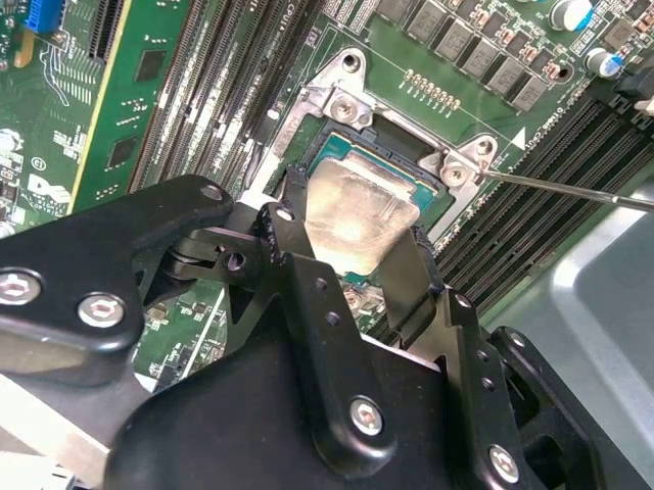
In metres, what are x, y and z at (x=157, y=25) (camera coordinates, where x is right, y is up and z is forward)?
(-0.045, 0.058, 0.107)

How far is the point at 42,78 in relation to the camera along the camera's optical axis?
0.132m

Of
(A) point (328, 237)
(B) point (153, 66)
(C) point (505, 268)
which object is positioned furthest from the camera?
(C) point (505, 268)

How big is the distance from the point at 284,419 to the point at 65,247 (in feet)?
0.150

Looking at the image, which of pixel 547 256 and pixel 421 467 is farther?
pixel 547 256

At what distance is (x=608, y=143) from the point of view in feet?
0.463

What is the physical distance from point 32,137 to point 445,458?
0.164 meters

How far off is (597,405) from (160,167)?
17.3 cm

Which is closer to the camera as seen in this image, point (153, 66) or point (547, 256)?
point (153, 66)

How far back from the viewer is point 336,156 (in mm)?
140

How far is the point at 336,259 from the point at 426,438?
9.2 centimetres

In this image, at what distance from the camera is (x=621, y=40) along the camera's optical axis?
12.3 centimetres

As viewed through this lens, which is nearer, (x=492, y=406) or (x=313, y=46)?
(x=492, y=406)

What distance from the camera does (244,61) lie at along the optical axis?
128mm

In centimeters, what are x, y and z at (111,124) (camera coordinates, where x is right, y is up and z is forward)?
(-6.0, 3.4, 11.4)

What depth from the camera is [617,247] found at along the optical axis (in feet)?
0.515

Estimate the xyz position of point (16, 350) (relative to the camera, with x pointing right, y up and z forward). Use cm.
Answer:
(-4.1, -1.4, 5.3)

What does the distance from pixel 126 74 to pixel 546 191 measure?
145mm

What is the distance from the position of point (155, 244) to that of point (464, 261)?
0.129 m

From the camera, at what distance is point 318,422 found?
0.061m

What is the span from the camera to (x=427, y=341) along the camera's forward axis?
111 millimetres

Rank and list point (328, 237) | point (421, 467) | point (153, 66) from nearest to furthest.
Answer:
point (421, 467) < point (153, 66) < point (328, 237)

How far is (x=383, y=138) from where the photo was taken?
142 millimetres
